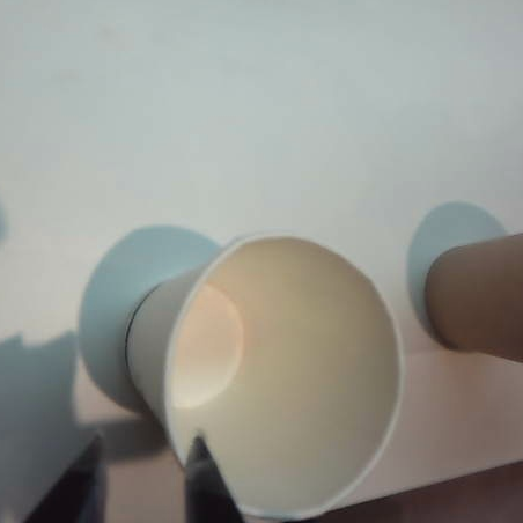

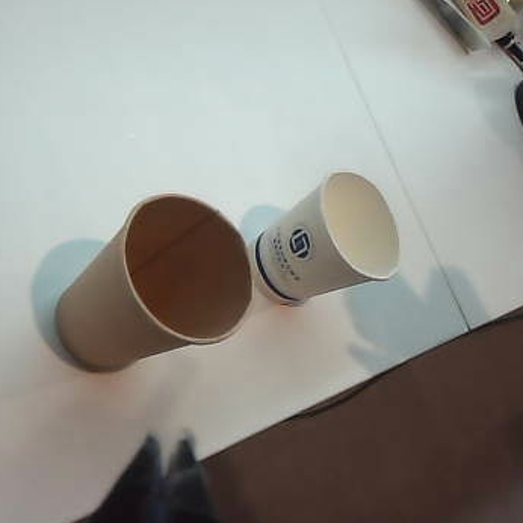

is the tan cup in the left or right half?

Left.

